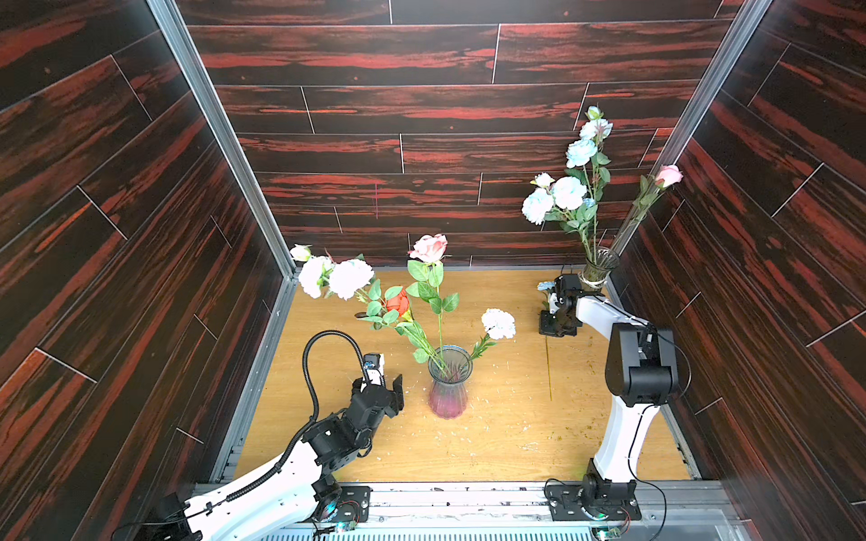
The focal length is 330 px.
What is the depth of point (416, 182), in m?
0.97
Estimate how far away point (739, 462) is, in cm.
72.7
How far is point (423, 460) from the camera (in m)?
0.82
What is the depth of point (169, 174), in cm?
69.5
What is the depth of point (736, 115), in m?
0.73
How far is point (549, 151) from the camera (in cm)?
89.5
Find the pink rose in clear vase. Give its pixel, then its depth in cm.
(665, 175), 86.4 cm
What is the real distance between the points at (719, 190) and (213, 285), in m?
1.24
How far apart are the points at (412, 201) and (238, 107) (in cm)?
49.9
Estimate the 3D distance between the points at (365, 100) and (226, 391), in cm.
83.8
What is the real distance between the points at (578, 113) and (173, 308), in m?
1.05
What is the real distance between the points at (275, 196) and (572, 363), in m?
1.03
